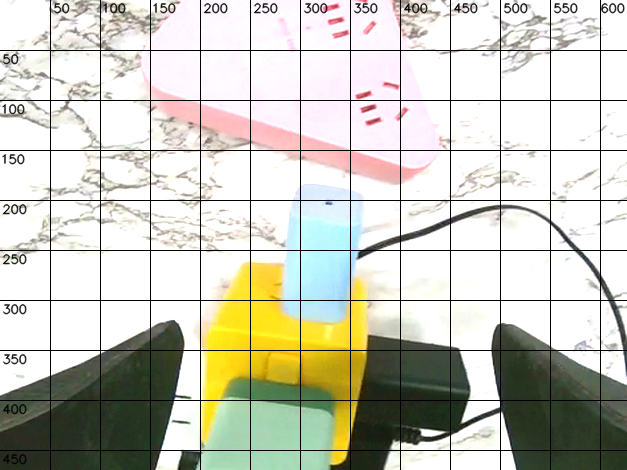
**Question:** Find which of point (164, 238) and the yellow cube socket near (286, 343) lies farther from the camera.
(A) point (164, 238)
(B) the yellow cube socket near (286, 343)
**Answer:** (A) point (164, 238)

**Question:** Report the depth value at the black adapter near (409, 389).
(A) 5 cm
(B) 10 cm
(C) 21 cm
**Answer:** (C) 21 cm

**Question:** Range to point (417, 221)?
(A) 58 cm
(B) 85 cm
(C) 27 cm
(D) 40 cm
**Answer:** (C) 27 cm

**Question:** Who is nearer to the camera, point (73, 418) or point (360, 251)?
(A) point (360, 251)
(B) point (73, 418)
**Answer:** (B) point (73, 418)

